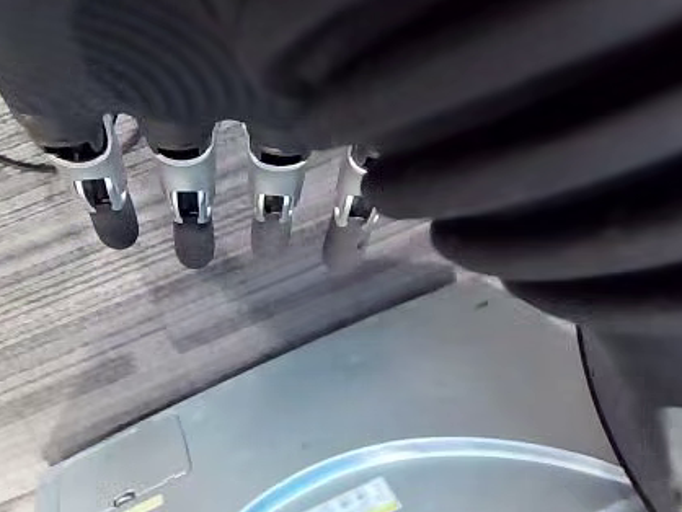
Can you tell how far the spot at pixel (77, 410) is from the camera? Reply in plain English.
It's about 22.0 in away.
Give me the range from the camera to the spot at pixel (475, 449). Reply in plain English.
Somewhere near 14.7 in.
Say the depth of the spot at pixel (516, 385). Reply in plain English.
I'd estimate 16.0 in.
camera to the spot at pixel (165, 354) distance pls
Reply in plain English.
22.4 in.
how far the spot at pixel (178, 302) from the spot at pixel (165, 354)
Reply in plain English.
~2.9 in
